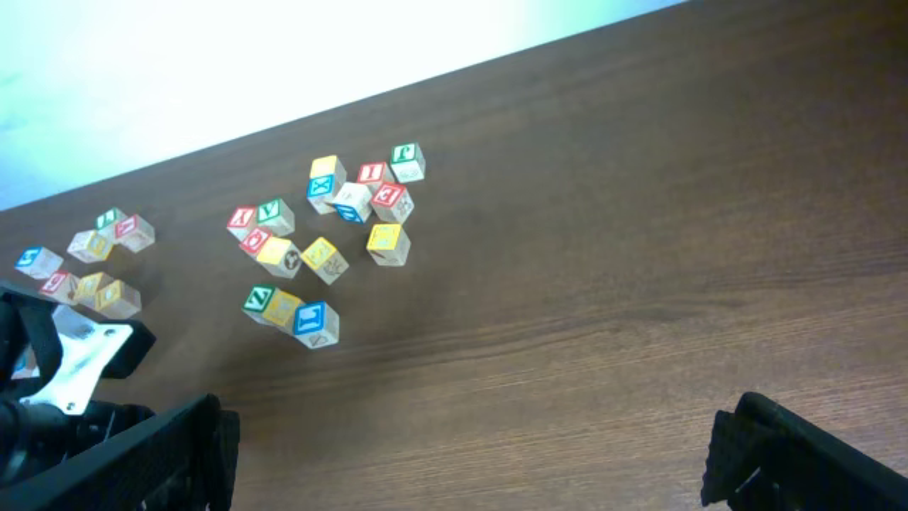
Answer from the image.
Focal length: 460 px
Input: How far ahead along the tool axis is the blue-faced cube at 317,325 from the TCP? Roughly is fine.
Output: 28 cm more.
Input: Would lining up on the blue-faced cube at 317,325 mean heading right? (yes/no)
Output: no
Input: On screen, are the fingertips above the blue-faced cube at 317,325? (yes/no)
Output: No.
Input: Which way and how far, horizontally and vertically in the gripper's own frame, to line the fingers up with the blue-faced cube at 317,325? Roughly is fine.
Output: Move the gripper 12 cm left and 16 cm down.
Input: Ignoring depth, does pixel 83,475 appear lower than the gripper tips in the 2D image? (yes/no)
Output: Yes.
